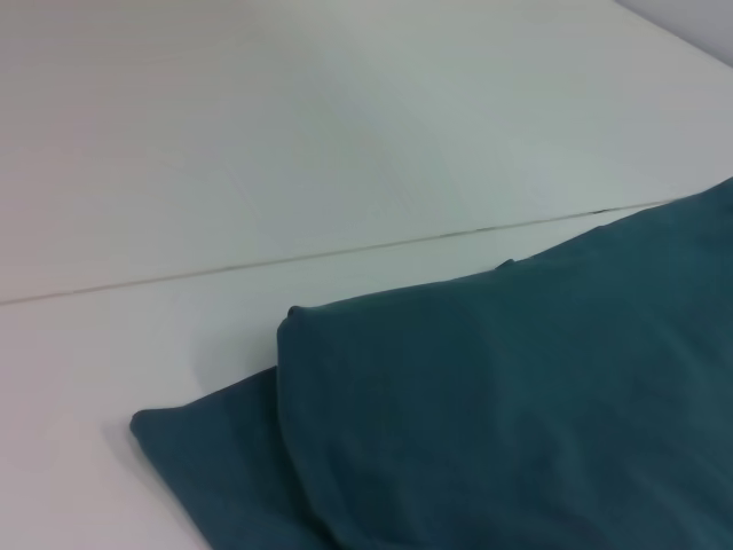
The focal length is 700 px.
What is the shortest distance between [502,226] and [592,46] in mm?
473

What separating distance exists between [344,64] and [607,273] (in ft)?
1.06

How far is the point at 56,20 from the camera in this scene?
577 mm

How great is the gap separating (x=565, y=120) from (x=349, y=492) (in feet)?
1.58

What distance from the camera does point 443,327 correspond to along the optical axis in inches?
14.20

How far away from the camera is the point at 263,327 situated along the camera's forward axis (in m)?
0.35

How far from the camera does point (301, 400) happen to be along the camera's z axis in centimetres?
30.5

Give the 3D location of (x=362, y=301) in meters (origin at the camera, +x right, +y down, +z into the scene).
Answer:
(0.002, 0.012, 0.367)

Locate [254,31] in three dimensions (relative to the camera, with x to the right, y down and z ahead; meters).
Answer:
(-0.096, -0.230, 0.650)

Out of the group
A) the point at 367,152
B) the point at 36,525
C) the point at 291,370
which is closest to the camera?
the point at 36,525

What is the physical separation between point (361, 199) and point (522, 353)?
0.526 ft

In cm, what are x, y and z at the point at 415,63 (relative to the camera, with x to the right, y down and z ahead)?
(5.4, -20.9, 67.7)

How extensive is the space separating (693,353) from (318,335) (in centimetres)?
21.6

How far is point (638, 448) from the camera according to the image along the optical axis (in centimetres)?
33.2

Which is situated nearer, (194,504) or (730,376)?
(194,504)

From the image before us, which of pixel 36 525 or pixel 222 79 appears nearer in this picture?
pixel 36 525

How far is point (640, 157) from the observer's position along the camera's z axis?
0.62m

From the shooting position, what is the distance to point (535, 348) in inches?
14.42

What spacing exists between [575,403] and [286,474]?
0.495 ft

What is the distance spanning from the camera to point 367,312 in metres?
0.36

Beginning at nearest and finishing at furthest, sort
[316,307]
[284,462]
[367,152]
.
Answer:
1. [284,462]
2. [316,307]
3. [367,152]

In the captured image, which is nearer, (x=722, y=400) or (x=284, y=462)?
(x=284, y=462)

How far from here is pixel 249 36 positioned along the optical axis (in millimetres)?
638
